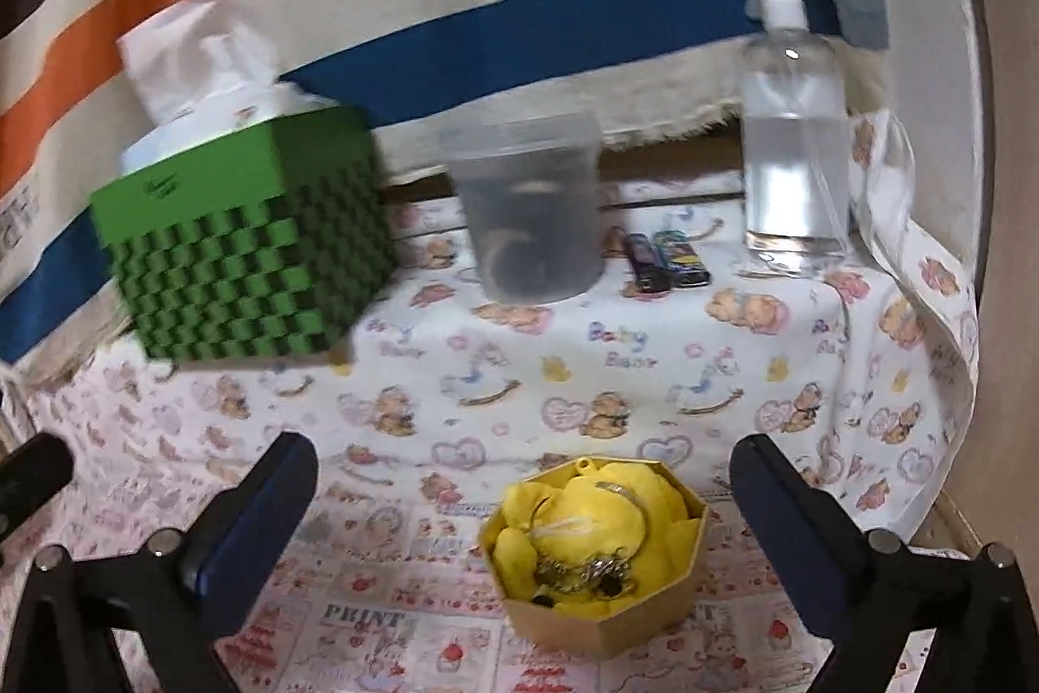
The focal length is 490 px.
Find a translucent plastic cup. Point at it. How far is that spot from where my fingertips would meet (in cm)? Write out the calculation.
Where the fingertips would meet: at (529, 429), depth ≈ 12.9 cm
Translucent plastic cup: at (529, 212), depth ≈ 26.0 cm
Forward = object depth - fingertip depth = 26.0 - 12.9 = 13.1 cm
Right of the fingertips ≈ 0.1 cm
Down from the fingertips ≈ -8.1 cm
Straight-line distance = √(forward² + right² + down²) = √(13.1² + 0.1² + (-8.1)²) = 15.4 cm
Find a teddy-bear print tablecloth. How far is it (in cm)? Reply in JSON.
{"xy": [609, 364], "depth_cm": 26.2}
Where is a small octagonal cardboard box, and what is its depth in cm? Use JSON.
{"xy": [601, 623], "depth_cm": 18.1}
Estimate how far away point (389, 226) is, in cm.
36.4
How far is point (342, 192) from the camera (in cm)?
28.9
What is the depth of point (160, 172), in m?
0.218
